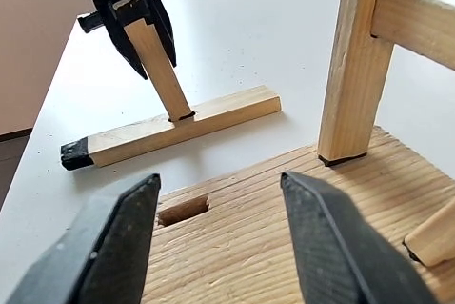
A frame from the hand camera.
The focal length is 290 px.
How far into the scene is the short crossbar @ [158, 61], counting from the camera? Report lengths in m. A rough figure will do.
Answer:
0.28
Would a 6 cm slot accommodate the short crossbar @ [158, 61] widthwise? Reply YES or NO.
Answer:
YES
